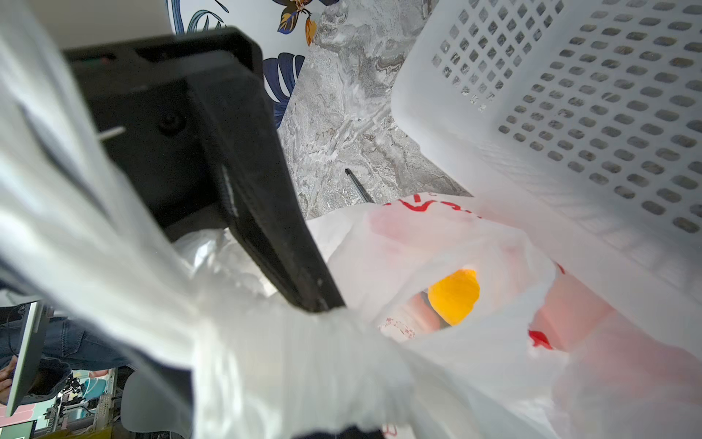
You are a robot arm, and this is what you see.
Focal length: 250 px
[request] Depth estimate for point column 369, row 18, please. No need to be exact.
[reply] roughly 41 centimetres
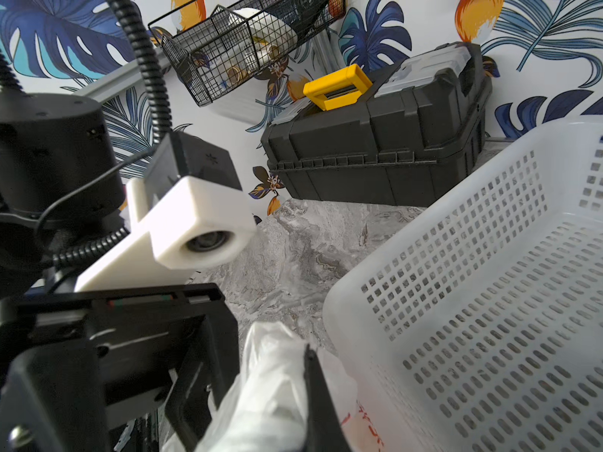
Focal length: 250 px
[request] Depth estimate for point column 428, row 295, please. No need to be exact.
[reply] roughly 29 centimetres
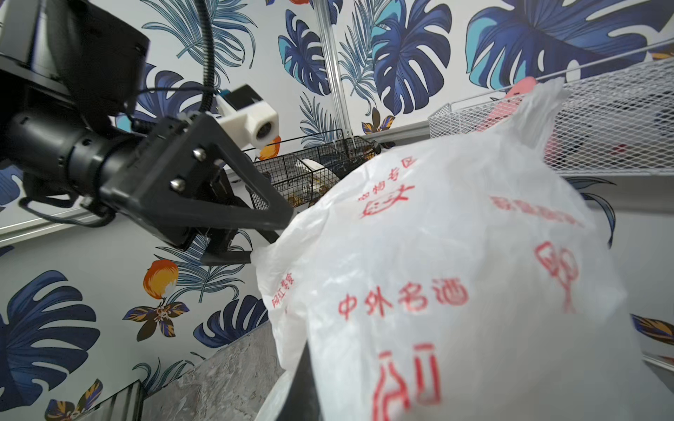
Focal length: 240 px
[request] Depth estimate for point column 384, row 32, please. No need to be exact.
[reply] roughly 59 centimetres
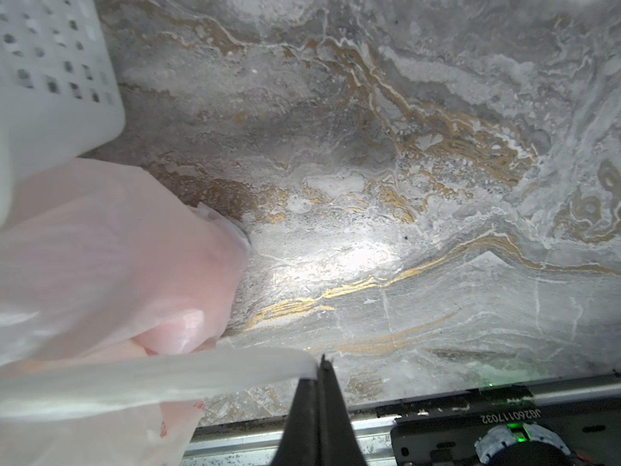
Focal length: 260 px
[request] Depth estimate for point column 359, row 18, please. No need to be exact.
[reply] roughly 15 centimetres
